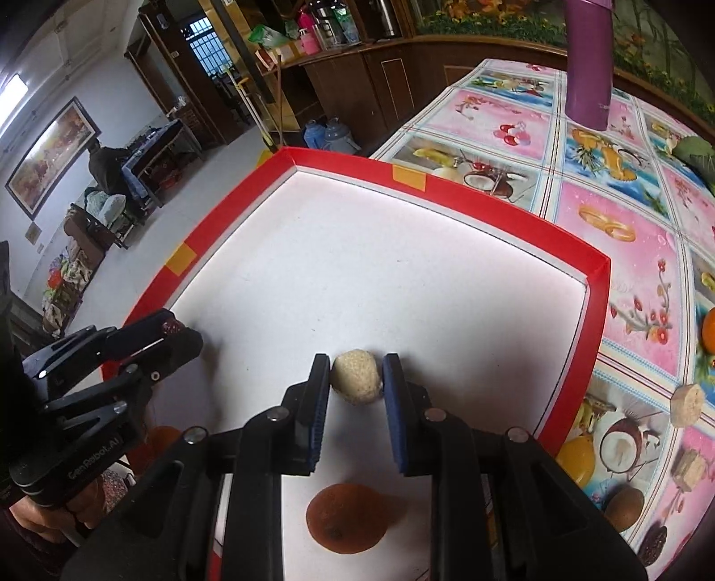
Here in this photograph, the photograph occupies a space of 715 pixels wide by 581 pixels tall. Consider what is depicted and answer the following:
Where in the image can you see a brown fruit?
(624, 507)

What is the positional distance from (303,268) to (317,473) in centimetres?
12.1

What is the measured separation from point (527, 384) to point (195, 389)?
0.633 ft

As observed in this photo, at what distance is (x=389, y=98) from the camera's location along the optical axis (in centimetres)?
112.5

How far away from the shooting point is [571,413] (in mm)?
77

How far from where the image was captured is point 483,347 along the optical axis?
123 mm

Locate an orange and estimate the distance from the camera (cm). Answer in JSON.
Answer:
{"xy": [346, 519], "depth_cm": 7.5}

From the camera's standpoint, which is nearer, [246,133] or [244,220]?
[244,220]

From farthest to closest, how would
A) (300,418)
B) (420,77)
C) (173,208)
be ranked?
(173,208)
(420,77)
(300,418)

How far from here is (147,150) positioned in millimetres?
2208

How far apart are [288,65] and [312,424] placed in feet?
5.936

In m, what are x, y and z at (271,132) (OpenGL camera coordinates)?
(-0.673, 1.332, -1.899)

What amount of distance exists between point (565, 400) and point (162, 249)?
8.656 ft

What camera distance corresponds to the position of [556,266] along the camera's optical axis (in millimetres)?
130

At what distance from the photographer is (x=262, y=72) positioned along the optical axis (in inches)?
50.83

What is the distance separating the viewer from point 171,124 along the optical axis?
2.340 meters

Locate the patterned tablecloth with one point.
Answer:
[626,233]

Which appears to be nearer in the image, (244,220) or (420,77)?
(244,220)

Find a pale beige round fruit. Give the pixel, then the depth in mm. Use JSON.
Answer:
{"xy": [358, 376], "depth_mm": 114}

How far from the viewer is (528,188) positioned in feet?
0.566

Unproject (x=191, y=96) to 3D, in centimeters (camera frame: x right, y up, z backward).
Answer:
(-199.5, 243.0, -226.6)
